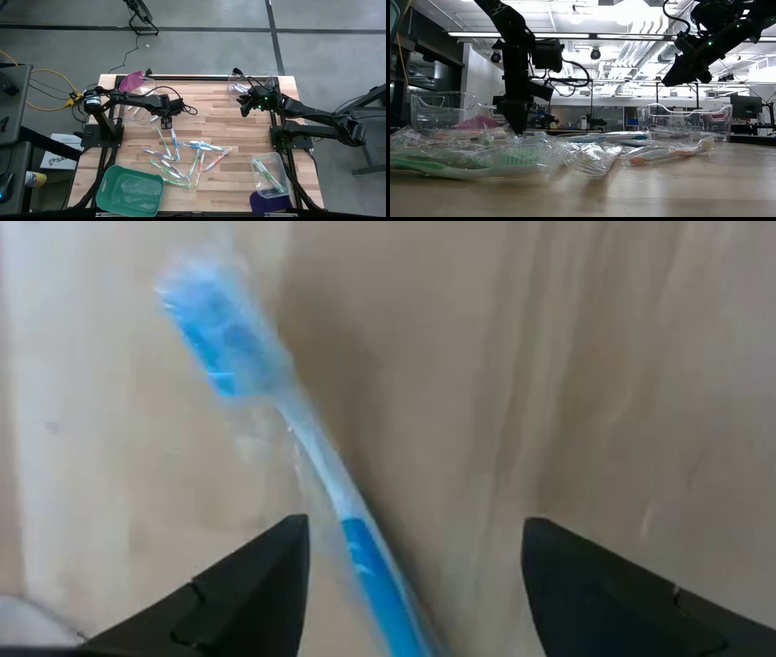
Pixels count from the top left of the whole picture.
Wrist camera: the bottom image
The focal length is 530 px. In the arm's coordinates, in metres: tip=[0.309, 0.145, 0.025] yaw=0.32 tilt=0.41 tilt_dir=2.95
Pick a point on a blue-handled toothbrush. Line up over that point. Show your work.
Blue-handled toothbrush: at (337, 492)
Spot straight below the gripper: (440, 526)
Offset right in the picture ≈ -0.026 m
Offset up in the picture ≈ 0.008 m
Picture right, in the arm's axes = (cos(yaw), sin(yaw)) = (cos(0.32), sin(0.32)) = (0.949, 0.315)
Picture up, in the arm's axes = (-sin(yaw), cos(yaw)) = (-0.315, 0.949)
Move = offset right × picture right + offset up × picture up = -0.026 × (0.949, 0.315) + 0.008 × (-0.315, 0.949) = (-0.027, -0.001) m
Goal = tip + move = (0.309, 0.145) + (-0.027, -0.001) = (0.282, 0.144) m
Length of the move = √((-0.027)² + (-0.001)²) = 0.027 m
Lined up already (within 0.02 m)? 0.027 ≥ 0.02, so no
